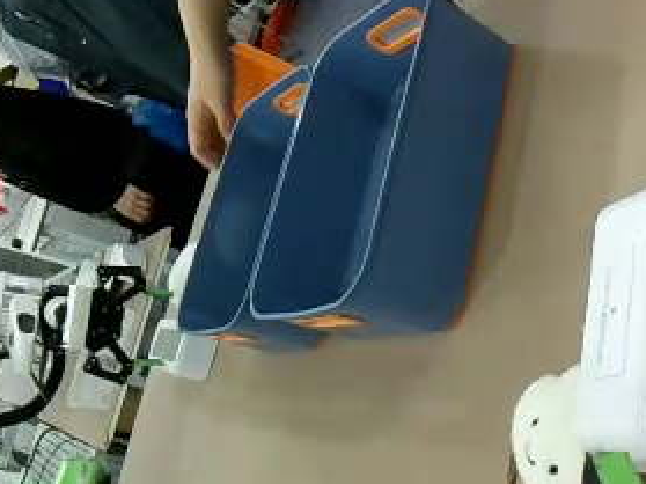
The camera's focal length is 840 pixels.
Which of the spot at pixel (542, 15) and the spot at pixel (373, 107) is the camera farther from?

the spot at pixel (373, 107)

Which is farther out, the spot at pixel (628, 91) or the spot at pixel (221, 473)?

the spot at pixel (221, 473)

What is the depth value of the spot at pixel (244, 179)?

roughly 96.4 cm

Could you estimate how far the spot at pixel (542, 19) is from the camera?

roughly 65.4 cm

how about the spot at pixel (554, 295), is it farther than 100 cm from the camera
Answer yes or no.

no

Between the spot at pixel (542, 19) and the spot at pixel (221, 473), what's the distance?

roughly 58.9 cm

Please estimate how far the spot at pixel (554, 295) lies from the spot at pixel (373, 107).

roughly 34.8 cm

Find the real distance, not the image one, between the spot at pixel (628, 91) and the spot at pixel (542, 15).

roughly 15.1 cm

